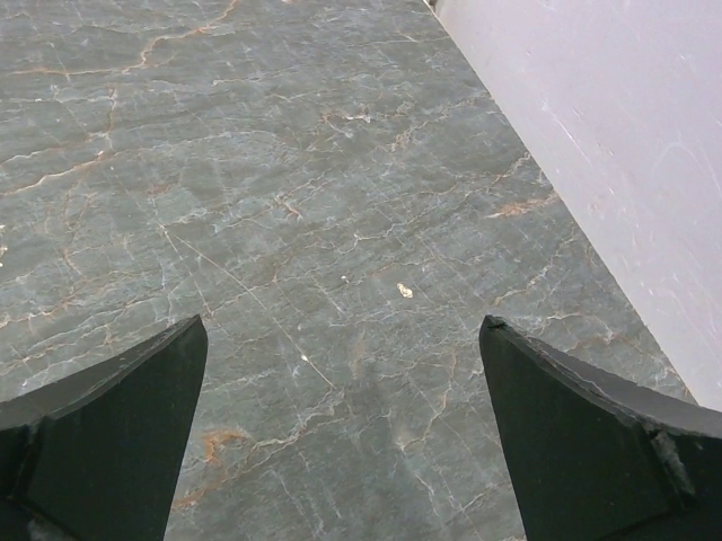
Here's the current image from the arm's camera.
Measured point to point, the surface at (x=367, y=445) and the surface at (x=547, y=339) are 0.125 meters apart.
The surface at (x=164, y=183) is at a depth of 0.274 meters.
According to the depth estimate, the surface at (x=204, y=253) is 0.254 meters from the camera.
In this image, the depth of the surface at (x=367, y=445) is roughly 0.216 meters.
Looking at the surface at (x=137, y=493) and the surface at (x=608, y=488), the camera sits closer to the surface at (x=608, y=488).
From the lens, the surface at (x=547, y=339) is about 0.277 meters away.
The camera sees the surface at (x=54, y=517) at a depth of 0.072 meters.
